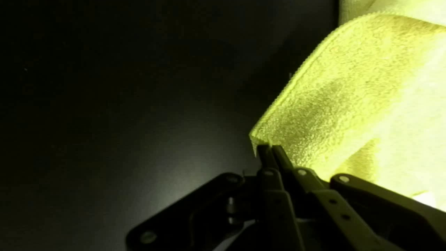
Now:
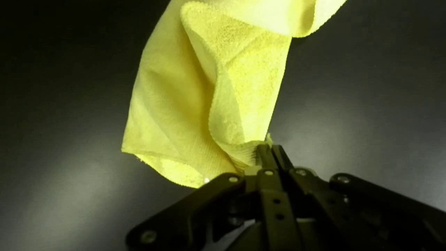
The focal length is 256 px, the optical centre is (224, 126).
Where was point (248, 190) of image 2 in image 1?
on the gripper
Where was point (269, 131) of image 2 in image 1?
out of view
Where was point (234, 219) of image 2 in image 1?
on the gripper
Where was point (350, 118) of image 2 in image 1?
out of view
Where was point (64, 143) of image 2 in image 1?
hidden
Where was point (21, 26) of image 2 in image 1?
[200, 136]
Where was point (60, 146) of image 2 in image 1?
hidden
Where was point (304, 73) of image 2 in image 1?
out of view
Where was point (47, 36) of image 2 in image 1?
[225, 136]
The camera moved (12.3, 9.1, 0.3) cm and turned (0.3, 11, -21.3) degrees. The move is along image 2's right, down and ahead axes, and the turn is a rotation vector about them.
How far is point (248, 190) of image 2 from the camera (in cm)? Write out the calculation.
Same point in image 1: it moves with the camera, so can't triangulate
Depth ≈ 12.2 cm
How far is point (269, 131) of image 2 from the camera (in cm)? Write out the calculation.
Same point in image 1: out of view, so can't triangulate
Depth ≈ 28.2 cm
